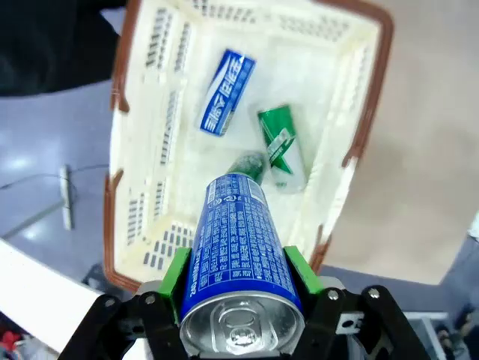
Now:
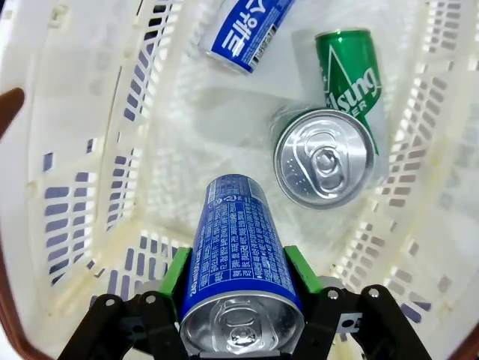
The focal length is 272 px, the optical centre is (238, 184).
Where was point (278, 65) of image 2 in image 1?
[241, 126]
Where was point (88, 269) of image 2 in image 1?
[143, 240]
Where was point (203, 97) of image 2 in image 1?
[202, 146]
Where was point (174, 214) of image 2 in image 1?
[191, 211]
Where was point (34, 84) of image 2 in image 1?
[126, 165]
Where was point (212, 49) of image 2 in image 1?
[200, 127]
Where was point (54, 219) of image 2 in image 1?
[131, 213]
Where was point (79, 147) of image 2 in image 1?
[141, 182]
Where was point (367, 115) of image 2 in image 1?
[283, 155]
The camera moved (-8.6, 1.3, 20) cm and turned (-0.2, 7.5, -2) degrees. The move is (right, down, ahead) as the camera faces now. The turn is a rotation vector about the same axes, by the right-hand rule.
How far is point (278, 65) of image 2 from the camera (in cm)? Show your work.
In image 1: (241, 126)
Lens distortion: too large to triangulate
Depth by eye ~ 23.5 cm
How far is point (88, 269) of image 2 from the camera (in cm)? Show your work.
In image 1: (143, 240)
Lens distortion: too large to triangulate
Depth by eye ~ 19.6 cm
